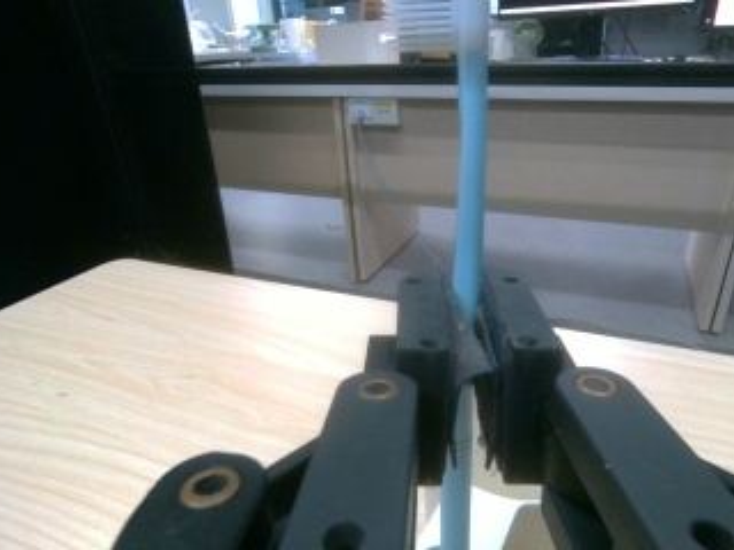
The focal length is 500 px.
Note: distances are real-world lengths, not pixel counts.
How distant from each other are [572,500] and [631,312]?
5.397ft

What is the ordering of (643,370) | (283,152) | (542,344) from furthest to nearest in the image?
(283,152) > (643,370) > (542,344)

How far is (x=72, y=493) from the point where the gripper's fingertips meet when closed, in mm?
295

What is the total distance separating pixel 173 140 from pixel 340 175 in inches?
20.78

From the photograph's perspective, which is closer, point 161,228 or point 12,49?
point 12,49

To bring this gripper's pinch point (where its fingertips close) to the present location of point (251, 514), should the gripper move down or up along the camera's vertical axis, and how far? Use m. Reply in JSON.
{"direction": "down", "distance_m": 0.019}

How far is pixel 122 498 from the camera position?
296mm

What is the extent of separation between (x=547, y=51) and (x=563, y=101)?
1.939ft

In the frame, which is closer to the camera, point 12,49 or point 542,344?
point 542,344

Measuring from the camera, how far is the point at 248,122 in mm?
1739

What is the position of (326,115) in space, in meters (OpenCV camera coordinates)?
(-0.123, -0.504, 1.592)

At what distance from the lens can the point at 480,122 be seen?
9.4 cm

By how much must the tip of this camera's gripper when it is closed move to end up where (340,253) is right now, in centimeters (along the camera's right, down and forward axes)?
(-12.4, -9.8, 200.2)

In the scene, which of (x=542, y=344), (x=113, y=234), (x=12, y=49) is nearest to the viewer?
(x=542, y=344)

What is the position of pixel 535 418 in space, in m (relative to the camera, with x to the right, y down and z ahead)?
(0.027, 0.023, 0.077)

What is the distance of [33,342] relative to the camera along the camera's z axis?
45.9cm

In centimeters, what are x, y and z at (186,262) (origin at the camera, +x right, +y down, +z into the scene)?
(-52.2, -3.7, 151.3)

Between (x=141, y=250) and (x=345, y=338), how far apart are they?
122.2cm

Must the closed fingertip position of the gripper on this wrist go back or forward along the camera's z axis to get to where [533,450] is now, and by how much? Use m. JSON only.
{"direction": "back", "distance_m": 0.032}

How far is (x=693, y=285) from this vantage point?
1.502 meters

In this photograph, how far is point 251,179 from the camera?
6.075ft

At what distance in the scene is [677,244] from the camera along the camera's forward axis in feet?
6.136

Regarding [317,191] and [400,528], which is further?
[317,191]

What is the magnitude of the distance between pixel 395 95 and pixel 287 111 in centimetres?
38.7

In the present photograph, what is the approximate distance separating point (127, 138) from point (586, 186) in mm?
1234

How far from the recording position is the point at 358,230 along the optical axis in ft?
5.698

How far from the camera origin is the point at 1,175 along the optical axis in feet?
4.010
